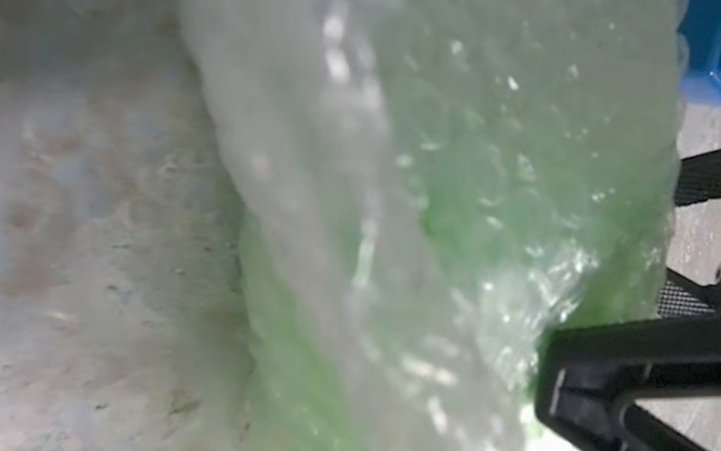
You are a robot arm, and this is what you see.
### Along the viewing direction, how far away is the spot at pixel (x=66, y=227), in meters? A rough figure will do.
Somewhere near 0.14 m.

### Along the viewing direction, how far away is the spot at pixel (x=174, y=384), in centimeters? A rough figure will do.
Looks like 15 cm.

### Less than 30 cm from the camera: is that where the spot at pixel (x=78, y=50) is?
yes

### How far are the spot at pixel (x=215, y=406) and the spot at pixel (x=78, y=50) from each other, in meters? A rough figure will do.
Around 0.08 m, point to point.

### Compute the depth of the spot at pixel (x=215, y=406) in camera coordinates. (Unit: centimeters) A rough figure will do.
Looks like 16 cm.

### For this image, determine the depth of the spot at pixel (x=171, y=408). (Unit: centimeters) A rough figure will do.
About 16 cm from the camera.

